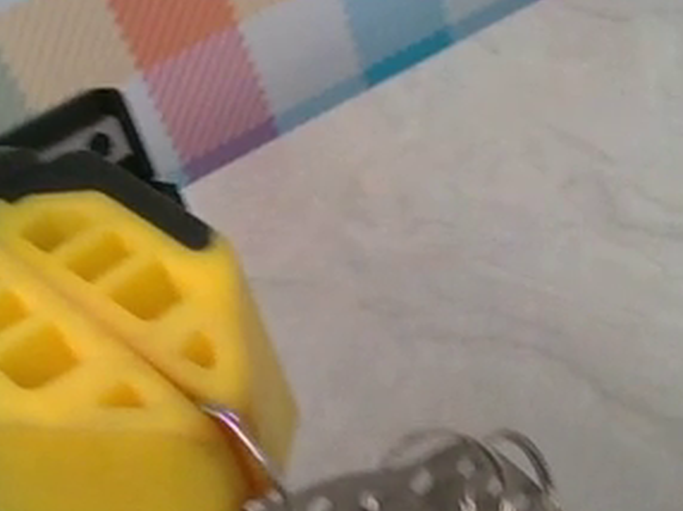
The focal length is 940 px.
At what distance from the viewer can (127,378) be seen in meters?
0.120

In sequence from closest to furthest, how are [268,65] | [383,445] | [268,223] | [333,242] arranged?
[383,445] → [333,242] → [268,223] → [268,65]

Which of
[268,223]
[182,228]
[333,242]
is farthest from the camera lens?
[268,223]

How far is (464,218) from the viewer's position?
1.953ft

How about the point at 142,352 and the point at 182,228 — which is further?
the point at 182,228

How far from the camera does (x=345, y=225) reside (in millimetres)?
625

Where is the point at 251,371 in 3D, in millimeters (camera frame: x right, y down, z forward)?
(-12, 15, 124)

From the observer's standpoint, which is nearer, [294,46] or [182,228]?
[182,228]

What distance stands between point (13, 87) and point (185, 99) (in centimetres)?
13.6

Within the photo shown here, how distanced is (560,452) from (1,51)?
485mm

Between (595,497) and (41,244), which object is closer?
(41,244)

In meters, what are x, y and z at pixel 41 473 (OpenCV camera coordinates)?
(-0.039, 0.028, 0.117)

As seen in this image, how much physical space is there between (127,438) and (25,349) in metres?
0.023

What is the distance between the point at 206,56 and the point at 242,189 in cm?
12.5

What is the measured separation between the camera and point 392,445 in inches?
18.31

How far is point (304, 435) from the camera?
1.600 feet

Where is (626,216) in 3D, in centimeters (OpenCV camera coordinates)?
(16.2, -2.2, 55.5)

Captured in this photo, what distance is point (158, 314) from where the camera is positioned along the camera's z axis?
137 mm

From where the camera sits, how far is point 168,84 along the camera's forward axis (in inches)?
29.36

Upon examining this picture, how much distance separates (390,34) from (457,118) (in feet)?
0.527

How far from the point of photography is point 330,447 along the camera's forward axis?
476 millimetres

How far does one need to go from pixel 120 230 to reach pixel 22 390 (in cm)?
3.4

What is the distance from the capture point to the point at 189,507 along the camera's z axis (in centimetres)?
11.7
